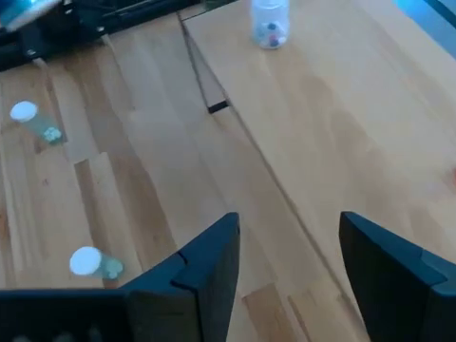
Which edge of the photo, left or right, is the white cap located at column 85, row 261 farther from?
Answer:
right
If this photo were mirrored by mistake, on which side of the white cap located at column 85, row 261 would the white-capped bottle located at column 266, row 36 appear, right or left?
Answer:
left
